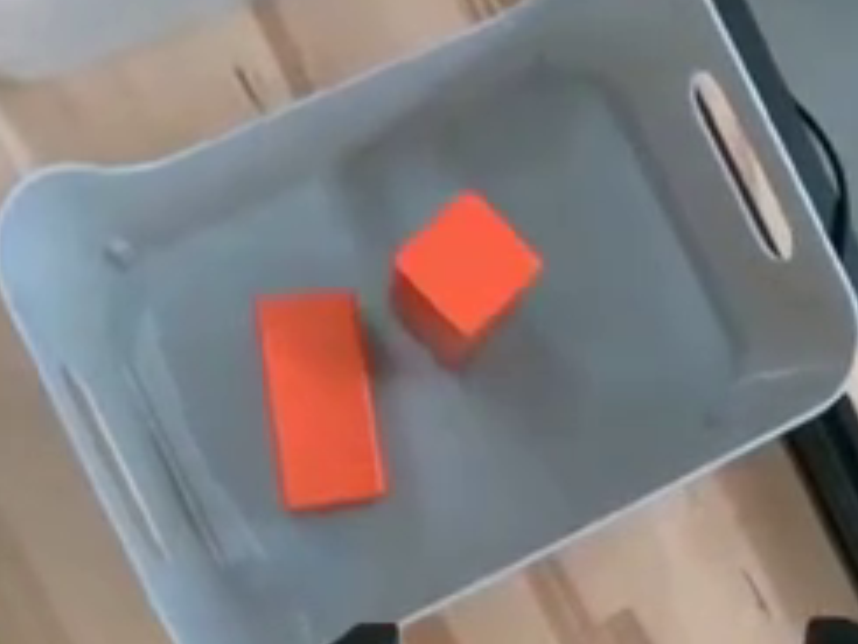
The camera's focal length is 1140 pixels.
Input: Which side edge of the image does the red-orange cube near (467, 267) manage to be nearer to than the red-orange bar, right or left? Format: JSON
Output: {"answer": "right"}
Input: If a sheet were pulled sideways across the picture so it covered the red-orange bar before the red-orange cube near (467, 267), which side would it come from, left or right? Format: JSON
Output: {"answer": "left"}
